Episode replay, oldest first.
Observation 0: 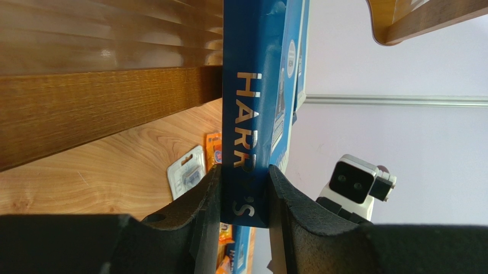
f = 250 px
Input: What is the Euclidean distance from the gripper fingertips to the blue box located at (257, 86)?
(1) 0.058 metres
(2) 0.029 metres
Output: (1)
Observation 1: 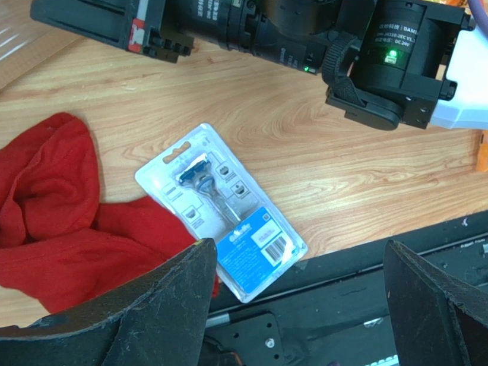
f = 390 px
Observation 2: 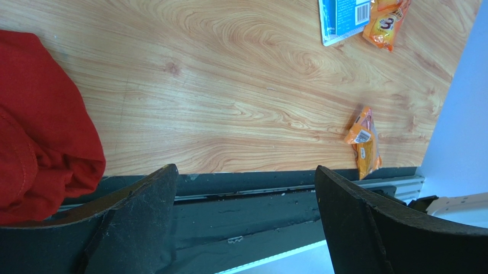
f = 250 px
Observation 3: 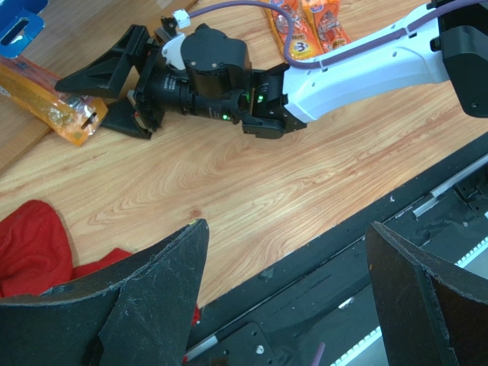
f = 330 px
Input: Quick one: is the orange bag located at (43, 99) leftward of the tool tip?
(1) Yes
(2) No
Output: (1)
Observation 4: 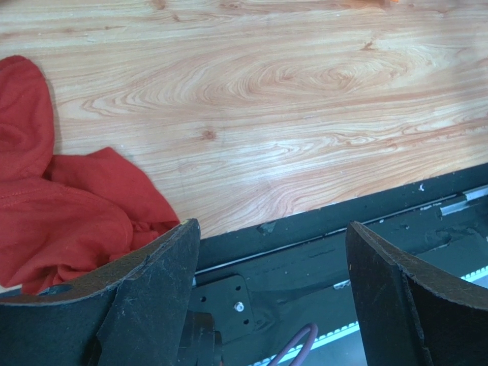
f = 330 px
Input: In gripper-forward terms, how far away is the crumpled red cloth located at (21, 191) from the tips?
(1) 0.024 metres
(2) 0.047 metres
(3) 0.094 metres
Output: (3)
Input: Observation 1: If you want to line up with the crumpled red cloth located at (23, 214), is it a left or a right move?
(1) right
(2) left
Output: (2)
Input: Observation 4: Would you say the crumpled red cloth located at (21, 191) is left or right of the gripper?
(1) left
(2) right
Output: (1)
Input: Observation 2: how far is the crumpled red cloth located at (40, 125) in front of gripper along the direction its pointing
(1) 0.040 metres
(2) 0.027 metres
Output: (1)
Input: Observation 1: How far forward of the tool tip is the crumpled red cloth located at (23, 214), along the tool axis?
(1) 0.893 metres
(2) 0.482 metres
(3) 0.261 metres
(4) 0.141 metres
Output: (4)
